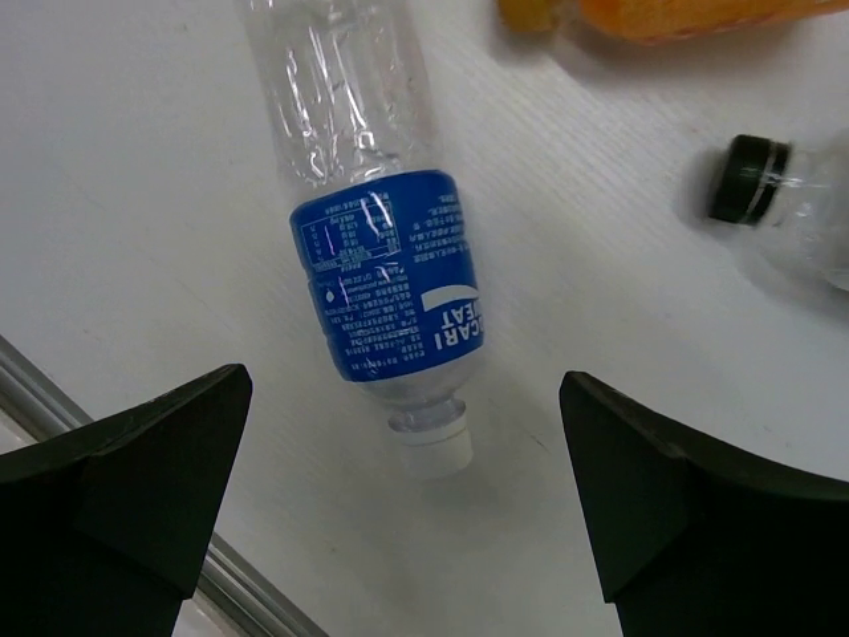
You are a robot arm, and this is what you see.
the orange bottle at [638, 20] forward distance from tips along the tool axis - 11 cm
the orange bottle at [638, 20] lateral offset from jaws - 8 cm right
